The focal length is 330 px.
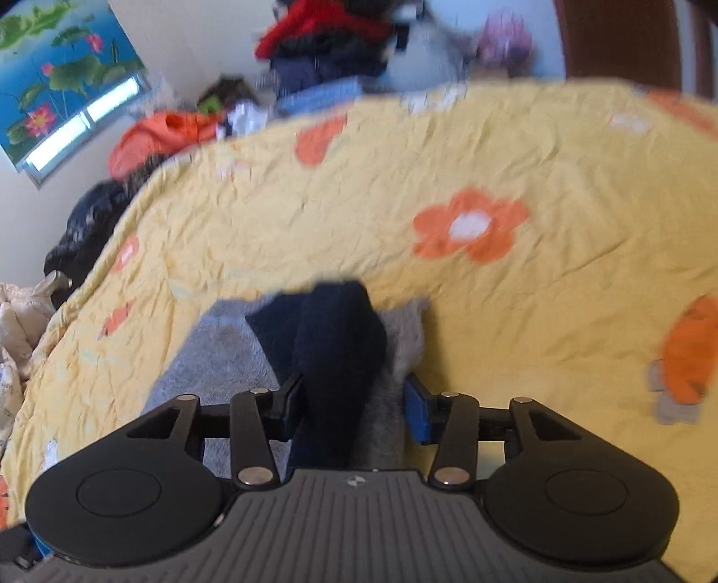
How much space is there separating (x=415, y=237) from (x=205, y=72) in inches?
118.11

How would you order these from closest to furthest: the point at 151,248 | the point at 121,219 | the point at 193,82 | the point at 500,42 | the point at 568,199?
1. the point at 568,199
2. the point at 151,248
3. the point at 121,219
4. the point at 500,42
5. the point at 193,82

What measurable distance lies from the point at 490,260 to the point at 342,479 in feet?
0.675

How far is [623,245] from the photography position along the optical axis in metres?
0.185

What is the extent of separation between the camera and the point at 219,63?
2.080 meters

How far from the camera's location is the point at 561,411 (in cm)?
14.5

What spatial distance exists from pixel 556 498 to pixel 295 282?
0.265m

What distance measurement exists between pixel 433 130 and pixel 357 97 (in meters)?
0.400

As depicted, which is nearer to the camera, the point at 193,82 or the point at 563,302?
the point at 563,302

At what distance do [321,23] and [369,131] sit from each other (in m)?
1.244

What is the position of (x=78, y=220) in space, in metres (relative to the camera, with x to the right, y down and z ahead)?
(-0.865, -0.246, 0.753)

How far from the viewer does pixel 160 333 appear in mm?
317

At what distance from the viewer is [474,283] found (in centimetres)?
21.9

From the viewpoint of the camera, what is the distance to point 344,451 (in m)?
0.117

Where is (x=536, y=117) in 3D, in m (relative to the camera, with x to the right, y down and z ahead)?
(0.227, -0.229, 0.328)

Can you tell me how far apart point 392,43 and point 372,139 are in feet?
4.695

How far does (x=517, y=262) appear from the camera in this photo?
21.5 cm

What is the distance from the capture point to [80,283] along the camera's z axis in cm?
57.6

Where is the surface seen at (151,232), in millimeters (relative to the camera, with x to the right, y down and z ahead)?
(-359, -119, 503)

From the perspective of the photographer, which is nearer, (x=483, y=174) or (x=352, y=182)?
(x=483, y=174)

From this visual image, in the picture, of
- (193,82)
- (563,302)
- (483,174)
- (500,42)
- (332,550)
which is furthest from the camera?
(193,82)

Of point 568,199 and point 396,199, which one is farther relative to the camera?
point 396,199

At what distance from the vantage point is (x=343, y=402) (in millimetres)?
126
